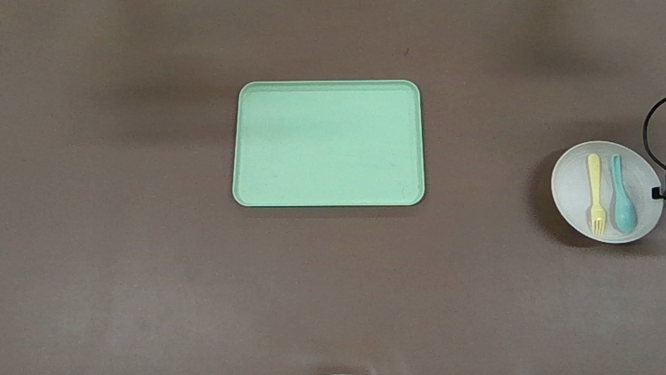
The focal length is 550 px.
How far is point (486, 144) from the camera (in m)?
1.124
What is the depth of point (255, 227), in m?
1.075
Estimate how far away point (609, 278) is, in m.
1.027
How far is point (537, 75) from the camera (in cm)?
118.3
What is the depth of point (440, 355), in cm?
98.6
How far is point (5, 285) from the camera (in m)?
1.042
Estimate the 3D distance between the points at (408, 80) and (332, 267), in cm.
42.3
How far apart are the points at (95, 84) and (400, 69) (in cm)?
66.4
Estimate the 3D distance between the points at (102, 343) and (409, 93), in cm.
76.5
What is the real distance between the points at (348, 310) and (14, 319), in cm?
62.4
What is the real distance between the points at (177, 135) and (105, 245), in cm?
25.6
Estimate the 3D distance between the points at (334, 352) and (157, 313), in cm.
33.8
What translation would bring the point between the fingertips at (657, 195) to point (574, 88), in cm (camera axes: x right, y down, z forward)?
-7.9, -20.6, 16.9
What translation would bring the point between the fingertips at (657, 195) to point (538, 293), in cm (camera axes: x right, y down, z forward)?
-20.9, 18.5, 2.0
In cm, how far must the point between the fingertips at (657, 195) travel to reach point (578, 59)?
33.8
